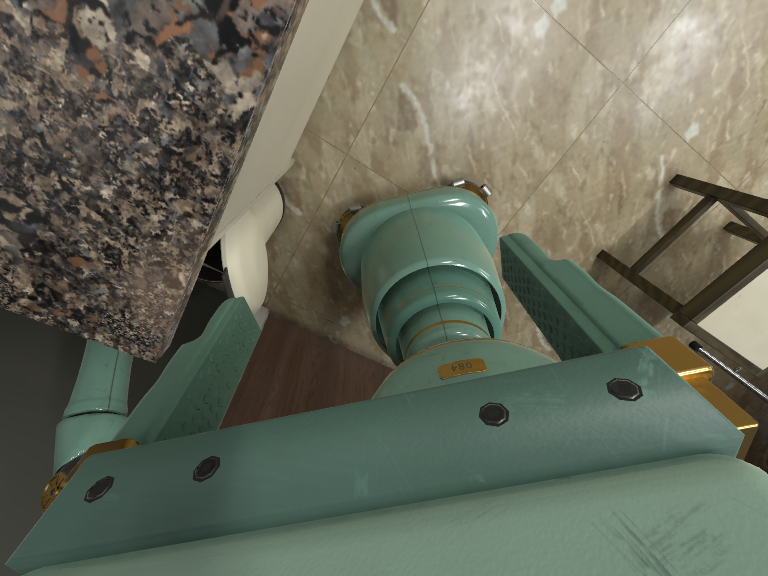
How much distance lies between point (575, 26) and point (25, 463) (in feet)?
5.393

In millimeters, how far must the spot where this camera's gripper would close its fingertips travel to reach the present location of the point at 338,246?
1138

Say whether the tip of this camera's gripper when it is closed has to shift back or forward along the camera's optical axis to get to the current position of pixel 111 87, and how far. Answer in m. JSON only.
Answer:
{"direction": "forward", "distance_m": 0.077}

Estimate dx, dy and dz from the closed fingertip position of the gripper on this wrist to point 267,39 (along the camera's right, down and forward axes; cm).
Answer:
(-6.9, -15.6, 6.7)

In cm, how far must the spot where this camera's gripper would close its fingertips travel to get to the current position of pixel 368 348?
138.5

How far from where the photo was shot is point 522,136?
1105mm

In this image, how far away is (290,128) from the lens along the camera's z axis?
70.8 centimetres

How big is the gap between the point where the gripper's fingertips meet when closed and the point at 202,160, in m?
0.187

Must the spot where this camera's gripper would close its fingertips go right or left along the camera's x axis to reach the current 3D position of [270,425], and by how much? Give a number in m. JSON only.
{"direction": "left", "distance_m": 0.017}

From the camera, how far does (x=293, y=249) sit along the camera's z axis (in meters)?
1.269

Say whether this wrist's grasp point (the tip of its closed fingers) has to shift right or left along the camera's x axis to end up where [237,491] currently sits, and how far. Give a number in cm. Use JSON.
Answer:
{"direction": "left", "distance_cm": 1.9}

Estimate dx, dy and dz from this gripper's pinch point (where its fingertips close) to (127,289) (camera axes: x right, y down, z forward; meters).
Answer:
(-0.219, 0.002, 0.152)

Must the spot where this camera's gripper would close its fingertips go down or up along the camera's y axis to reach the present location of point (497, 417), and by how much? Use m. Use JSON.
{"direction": "down", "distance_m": 0.021}

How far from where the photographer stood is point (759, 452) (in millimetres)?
1990

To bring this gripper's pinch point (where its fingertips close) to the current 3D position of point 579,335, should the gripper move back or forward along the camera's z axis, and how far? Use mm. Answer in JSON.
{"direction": "back", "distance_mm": 63}

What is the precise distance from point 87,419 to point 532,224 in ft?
4.202

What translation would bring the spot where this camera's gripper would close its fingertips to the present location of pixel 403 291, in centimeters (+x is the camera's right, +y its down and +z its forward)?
(4.5, 0.8, 57.1)

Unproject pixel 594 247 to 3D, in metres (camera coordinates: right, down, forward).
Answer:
(0.789, -0.152, 1.308)

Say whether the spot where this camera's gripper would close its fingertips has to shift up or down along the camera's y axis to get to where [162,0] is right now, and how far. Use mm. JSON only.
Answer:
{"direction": "up", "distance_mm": 171}

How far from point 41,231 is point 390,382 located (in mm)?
385
